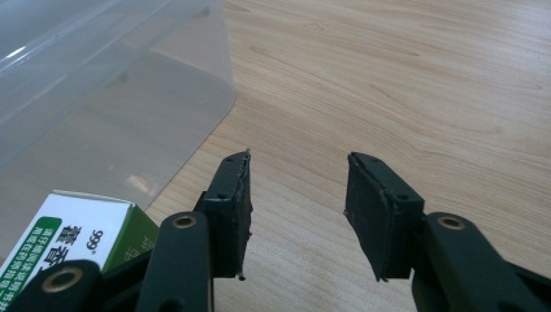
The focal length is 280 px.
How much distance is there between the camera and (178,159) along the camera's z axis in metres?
0.189

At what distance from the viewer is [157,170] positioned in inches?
6.89

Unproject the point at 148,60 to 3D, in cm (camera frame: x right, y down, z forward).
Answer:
(-5.9, -4.5, 13.1)

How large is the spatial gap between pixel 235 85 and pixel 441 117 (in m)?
0.165

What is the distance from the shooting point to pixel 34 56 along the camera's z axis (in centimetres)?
8.8

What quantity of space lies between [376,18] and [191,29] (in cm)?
21.6

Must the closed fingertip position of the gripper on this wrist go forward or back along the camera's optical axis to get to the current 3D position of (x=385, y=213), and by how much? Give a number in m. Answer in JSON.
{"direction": "back", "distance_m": 0.036}

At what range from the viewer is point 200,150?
20.4cm

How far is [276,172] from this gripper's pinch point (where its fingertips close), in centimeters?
8.1

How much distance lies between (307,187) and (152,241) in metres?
0.123

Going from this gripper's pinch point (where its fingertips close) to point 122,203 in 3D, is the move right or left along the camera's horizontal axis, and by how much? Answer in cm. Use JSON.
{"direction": "left", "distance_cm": 5.2}

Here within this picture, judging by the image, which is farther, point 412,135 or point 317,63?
point 317,63

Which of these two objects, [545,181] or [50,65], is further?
[545,181]

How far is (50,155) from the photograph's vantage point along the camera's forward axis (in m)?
0.109

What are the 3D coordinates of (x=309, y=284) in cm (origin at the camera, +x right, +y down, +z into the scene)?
(1.9, 7.0, 15.4)

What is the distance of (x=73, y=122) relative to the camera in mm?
111

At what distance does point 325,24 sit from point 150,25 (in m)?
0.209

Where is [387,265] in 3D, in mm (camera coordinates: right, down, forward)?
(31, 30, 77)

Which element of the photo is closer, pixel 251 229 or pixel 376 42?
pixel 251 229

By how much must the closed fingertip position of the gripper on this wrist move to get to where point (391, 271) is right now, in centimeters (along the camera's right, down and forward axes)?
(2.3, 2.5, -3.5)

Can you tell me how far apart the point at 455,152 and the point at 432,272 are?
161mm

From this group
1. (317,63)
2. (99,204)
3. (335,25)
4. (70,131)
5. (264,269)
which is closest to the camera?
(99,204)

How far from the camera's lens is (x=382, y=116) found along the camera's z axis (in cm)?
21.7

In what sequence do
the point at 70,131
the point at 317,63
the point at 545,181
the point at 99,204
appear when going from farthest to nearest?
the point at 317,63
the point at 545,181
the point at 70,131
the point at 99,204

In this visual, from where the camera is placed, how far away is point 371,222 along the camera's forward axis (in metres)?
0.086

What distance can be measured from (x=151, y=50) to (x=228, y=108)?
0.305 feet

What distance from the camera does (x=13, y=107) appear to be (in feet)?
0.292
